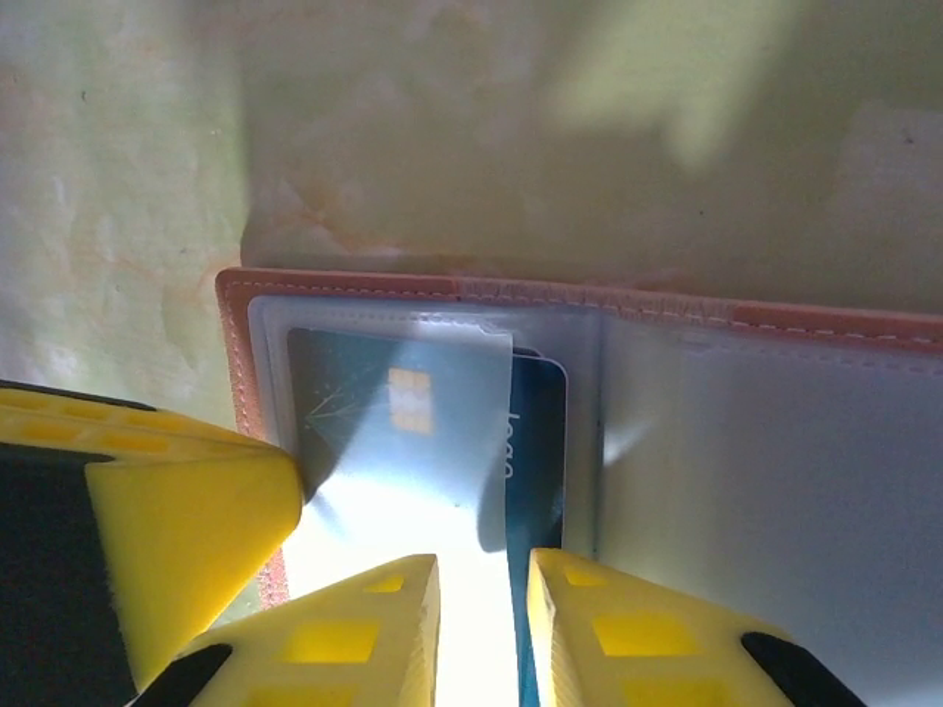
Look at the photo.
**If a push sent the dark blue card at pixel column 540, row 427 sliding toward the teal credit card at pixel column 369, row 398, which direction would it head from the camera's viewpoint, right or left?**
Left

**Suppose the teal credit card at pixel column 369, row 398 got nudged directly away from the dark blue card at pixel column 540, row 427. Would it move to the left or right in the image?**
Left

